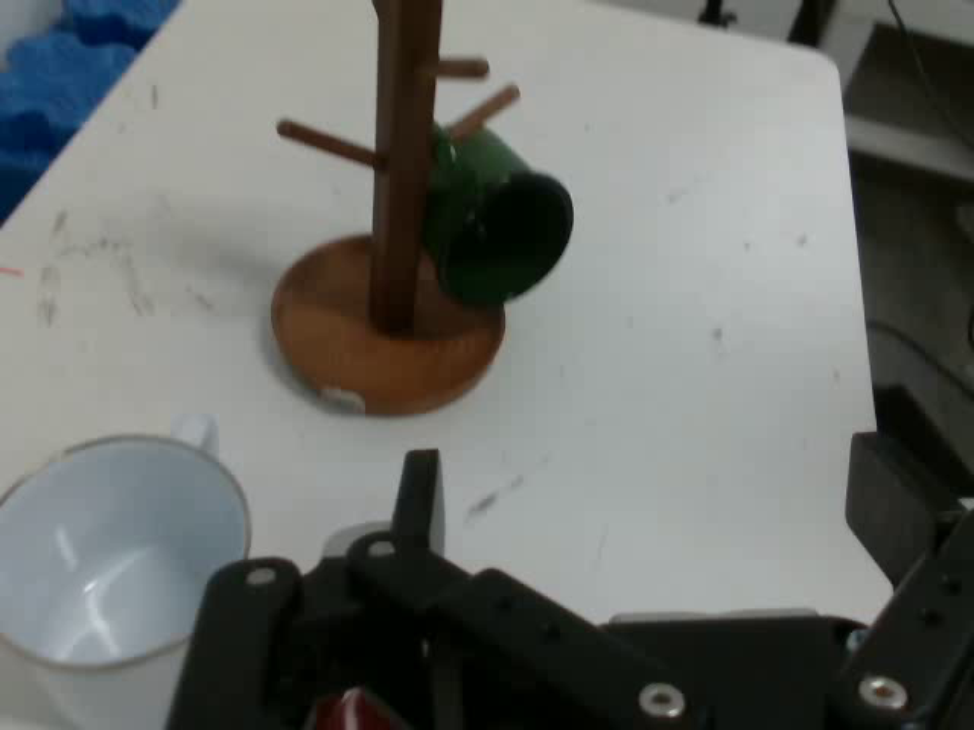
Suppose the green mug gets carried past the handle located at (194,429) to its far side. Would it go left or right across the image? left
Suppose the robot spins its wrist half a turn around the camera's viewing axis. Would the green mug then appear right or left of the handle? left
